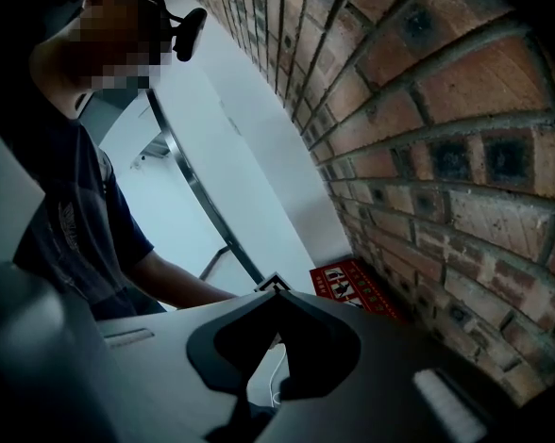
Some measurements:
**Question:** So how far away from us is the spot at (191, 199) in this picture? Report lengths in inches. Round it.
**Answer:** approx. 146 inches

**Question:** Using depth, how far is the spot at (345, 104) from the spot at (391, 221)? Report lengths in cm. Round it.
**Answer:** approx. 23 centimeters

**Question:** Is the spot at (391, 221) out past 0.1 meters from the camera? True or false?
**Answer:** true

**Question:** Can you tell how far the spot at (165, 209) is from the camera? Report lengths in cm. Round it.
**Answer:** approx. 279 centimeters

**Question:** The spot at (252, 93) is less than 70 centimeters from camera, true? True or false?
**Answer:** true

